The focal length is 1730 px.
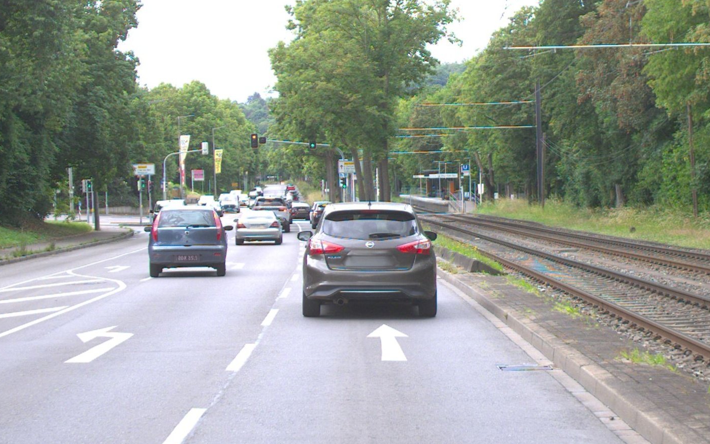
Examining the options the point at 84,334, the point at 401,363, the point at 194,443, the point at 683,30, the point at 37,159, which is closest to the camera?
the point at 194,443

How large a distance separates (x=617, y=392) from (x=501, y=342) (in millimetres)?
6084

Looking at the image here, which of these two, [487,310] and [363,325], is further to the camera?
[487,310]

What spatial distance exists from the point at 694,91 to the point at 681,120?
32.8 ft

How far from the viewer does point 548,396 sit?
1360cm

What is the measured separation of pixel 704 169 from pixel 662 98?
7172mm

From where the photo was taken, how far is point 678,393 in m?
12.5

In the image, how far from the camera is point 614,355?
15.6 meters

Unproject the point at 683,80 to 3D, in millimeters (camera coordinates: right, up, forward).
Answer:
(11582, 4935, 60738)

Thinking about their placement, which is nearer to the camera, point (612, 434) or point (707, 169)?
point (612, 434)

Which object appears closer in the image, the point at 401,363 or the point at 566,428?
the point at 566,428

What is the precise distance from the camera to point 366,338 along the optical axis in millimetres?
19379

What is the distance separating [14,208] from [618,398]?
222 ft

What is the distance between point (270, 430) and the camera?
1166 centimetres

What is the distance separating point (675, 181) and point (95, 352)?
58.4 m

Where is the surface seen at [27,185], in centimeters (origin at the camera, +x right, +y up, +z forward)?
(-1495, 163, 7934)

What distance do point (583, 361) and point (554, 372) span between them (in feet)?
1.84

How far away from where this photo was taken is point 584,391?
46.1ft

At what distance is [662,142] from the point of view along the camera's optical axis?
75.8 metres

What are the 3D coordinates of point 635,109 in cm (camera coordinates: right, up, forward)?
(1180, 468, 7243)

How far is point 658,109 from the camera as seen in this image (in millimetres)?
71901

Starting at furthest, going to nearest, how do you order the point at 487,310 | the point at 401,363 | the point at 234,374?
the point at 487,310 > the point at 401,363 > the point at 234,374

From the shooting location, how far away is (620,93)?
7532cm
